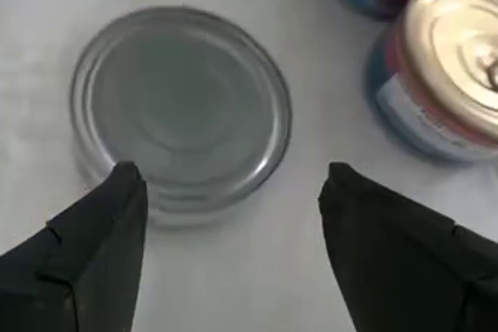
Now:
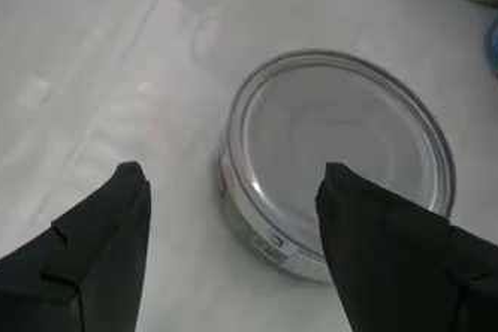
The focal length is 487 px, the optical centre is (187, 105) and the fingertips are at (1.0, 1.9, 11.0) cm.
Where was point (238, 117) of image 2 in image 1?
[79, 98]
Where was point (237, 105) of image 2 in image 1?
[75, 87]
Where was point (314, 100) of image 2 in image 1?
[151, 62]
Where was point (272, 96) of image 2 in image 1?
[110, 68]
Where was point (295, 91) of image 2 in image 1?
[133, 57]
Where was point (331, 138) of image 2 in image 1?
[173, 95]
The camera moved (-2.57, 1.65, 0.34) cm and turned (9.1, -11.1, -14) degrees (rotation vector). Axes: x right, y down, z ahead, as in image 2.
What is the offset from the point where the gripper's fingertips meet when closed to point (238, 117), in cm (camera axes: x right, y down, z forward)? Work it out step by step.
In image 1: (79, 98)
Lens distortion: small
Corrected for the turn = (79, 98) rotated by (-9.1, 11.1, 14) degrees = (169, 160)
Parallax in x = 169 − 238 = -69 px
Pixels from centre = 169 − 187 = -18 px
Depth = (focal length × move right − pixels from centre × move ahead) / parallax = (487 × (-2.57) − (-18) × 0.34) / (-69) = (-1251.59 − (-6.12)) / (-69) = -1245.47 / (-69) = 18.1 cm
Right of the camera = (x − centre x) × depth / focal length = (238 − 187) × 18.1 / 487 = 1.9 cm
Down from the camera = (y − centre y) × depth / focal length = (117 − 105) × 18.1 / 487 = 0.4 cm
Offset = (right, down, depth) − fingertips = (1.9, 0.4, 18.1) − (1.0, 1.9, 11.0) = (0.9, -1.5, 7.1) cm
Between the fingers? no
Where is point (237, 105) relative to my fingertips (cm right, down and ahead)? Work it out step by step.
In image 1: (75, 87)
Lens distortion: small
Corrected for the turn = (75, 87) rotated by (-9.1, 11.1, 14) degrees = (168, 149)
Parallax in x = 168 − 237 = -69 px
Pixels from centre = 168 − 187 = -19 px
Depth = (focal length × move right − pixels from centre × move ahead) / parallax = (487 × (-2.57) − (-19) × 0.34) / (-69) = (-1251.59 − (-6.46)) / (-69) = -1245.13 / (-69) = 18.0 cm
Right of the camera = (x − centre x) × depth / focal length = (237 − 187) × 18.0 / 487 = 1.8 cm
Down from the camera = (y − centre y) × depth / focal length = (105 − 105) × 18.0 / 487 = 0.0 cm
Offset = (right, down, depth) − fingertips = (1.8, 0.0, 18.0) − (1.0, 1.9, 11.0) = (0.8, -1.9, 7.0) cm
Between the fingers? no
